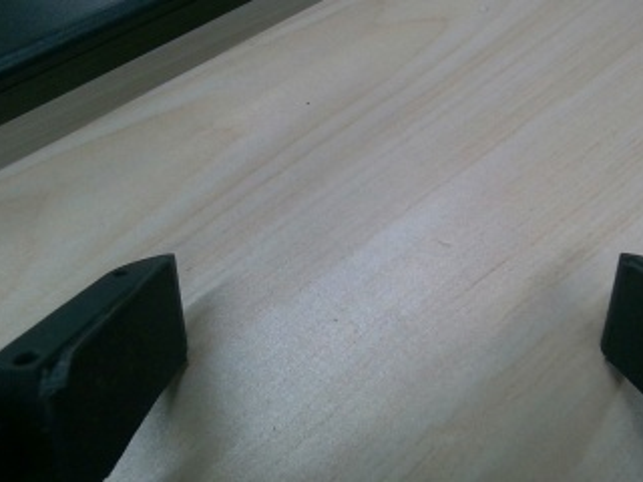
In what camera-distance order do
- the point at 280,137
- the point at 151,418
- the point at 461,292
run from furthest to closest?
1. the point at 280,137
2. the point at 461,292
3. the point at 151,418

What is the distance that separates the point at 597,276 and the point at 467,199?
44 millimetres

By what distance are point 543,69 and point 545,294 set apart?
9.3 centimetres

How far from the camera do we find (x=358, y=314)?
12.2 cm

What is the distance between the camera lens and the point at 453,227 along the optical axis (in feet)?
0.43

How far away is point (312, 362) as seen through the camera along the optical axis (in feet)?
0.38

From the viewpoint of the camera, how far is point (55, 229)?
0.14 metres

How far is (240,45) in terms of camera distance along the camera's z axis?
0.17 meters

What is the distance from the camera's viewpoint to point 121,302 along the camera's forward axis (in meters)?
0.07

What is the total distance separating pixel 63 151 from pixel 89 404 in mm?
117

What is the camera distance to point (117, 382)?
73 millimetres

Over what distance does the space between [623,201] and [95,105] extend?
186 millimetres

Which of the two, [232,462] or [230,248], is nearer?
[232,462]

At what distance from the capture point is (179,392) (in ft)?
0.35

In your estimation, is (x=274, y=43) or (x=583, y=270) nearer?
(x=583, y=270)

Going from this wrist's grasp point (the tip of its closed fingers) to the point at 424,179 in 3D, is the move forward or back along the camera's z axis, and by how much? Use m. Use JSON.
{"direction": "forward", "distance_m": 0.029}

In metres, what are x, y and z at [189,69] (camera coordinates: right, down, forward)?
(-0.050, -0.066, 0.170)

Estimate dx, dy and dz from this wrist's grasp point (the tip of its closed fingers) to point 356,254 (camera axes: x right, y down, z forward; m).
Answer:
(-0.006, -0.004, 0.018)

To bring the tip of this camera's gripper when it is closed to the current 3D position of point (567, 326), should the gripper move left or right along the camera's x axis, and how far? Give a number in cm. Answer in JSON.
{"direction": "right", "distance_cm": 5.2}

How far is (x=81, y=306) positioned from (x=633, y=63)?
200mm

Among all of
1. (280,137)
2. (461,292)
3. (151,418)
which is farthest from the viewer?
(280,137)

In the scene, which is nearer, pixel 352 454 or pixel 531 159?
pixel 352 454

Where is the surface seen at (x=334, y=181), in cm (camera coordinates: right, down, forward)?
(0.5, -1.9, 14.3)

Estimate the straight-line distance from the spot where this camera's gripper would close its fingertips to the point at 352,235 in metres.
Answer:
0.02

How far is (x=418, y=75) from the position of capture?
0.16 m

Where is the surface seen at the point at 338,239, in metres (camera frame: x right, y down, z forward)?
(0.005, 0.000, 0.133)

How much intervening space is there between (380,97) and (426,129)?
0.02m
